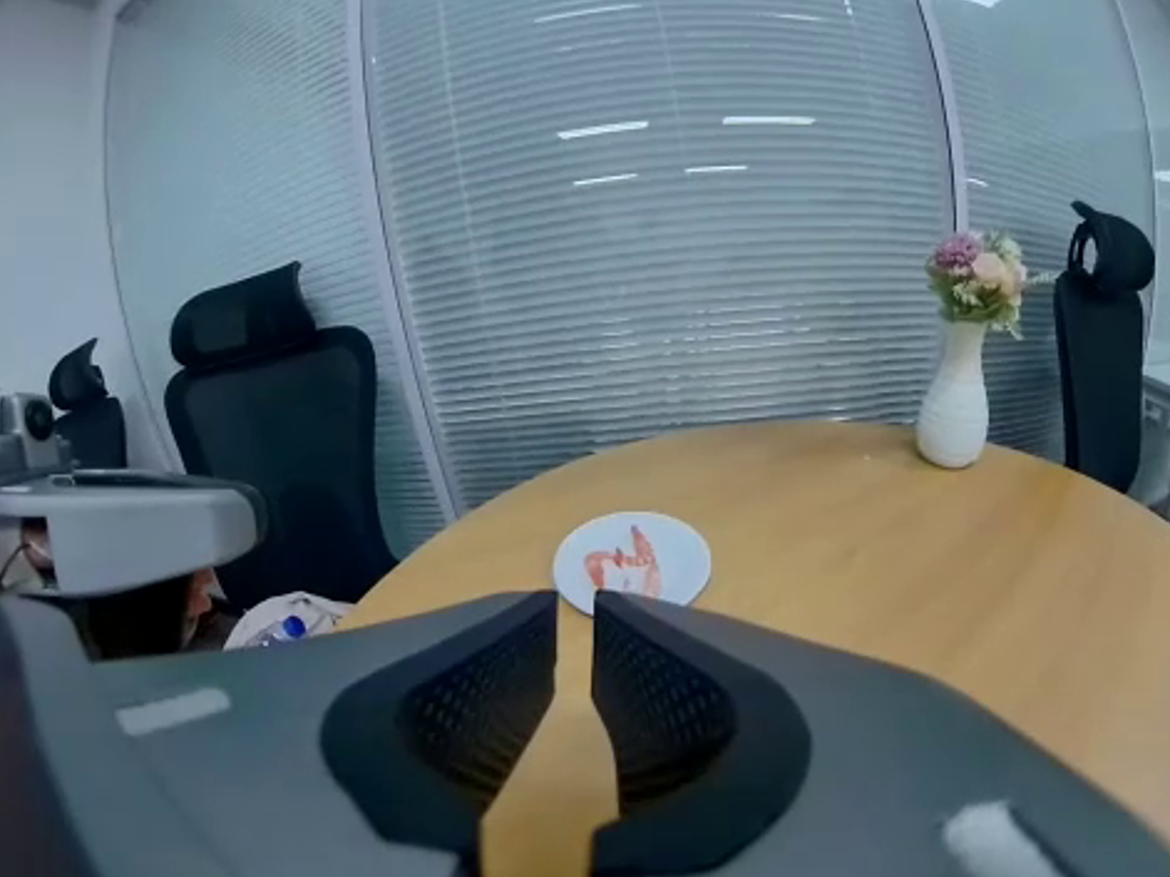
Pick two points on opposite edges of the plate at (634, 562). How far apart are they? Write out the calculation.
Real size ≈ 15.5 cm
Opposite edges: (552, 569), (710, 553)
Apparent size = √((710 - 552)² + (569 - 553)²) = 159 px
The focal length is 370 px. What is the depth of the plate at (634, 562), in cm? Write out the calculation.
Depth = focal length · real size / apparent size = 370 · 15.5 / 159 = 36.1 cm
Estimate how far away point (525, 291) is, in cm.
63.6
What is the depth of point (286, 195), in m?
0.588
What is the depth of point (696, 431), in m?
0.646
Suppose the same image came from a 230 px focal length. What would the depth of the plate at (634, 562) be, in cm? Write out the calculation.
Depth = focal length · real size / apparent size = 230 · 15.5 / 159 = 22.4 cm
